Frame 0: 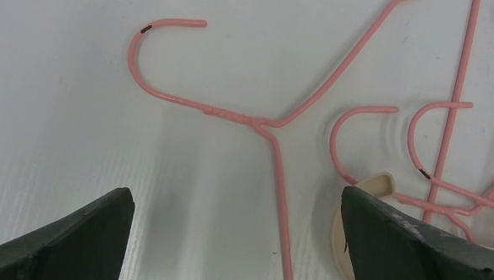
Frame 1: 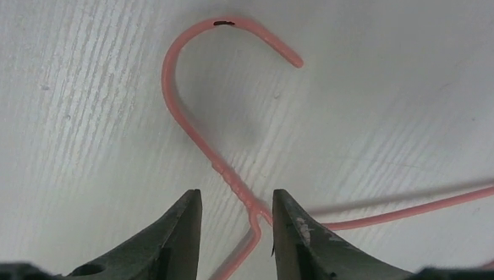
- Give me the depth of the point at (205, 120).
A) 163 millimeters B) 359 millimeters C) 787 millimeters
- A
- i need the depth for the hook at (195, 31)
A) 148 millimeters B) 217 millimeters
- A
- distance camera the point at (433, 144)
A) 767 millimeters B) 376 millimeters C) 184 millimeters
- C
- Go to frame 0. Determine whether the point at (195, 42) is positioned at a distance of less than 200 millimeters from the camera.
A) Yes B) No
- B
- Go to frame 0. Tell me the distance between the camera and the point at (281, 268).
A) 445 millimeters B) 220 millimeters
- B
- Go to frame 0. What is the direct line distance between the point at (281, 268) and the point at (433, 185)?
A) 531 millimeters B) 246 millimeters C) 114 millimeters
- C
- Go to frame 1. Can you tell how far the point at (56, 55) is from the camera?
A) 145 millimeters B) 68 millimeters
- A
